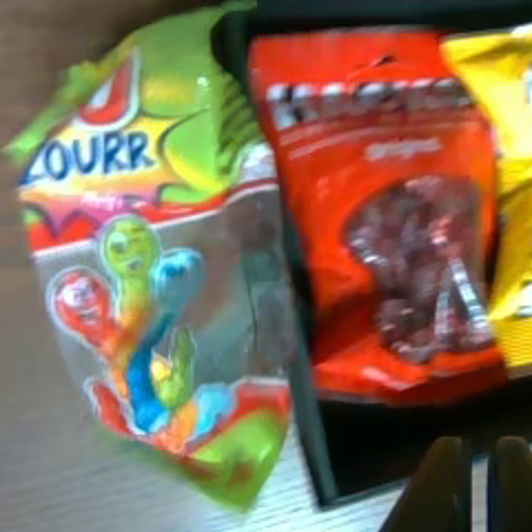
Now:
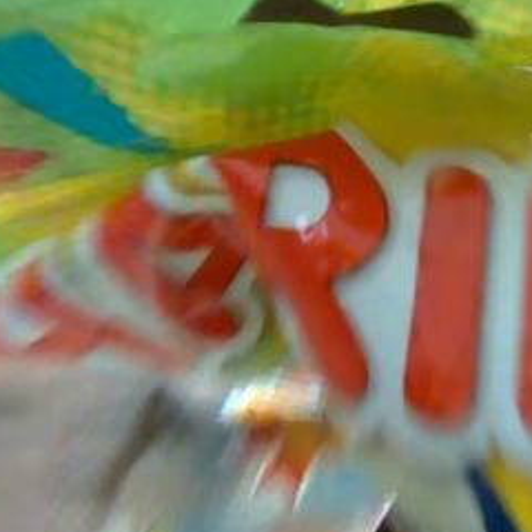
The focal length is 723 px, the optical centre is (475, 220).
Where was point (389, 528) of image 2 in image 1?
on the gripper
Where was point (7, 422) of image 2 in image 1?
out of view
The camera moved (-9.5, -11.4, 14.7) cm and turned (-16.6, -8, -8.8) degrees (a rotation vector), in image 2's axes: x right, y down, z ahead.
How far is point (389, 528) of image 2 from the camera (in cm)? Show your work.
Same point in image 1: it moves with the camera, so can't triangulate
Depth ≈ 6.8 cm
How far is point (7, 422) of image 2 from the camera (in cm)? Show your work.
Same point in image 1: out of view, so can't triangulate
Depth ≈ 14.1 cm
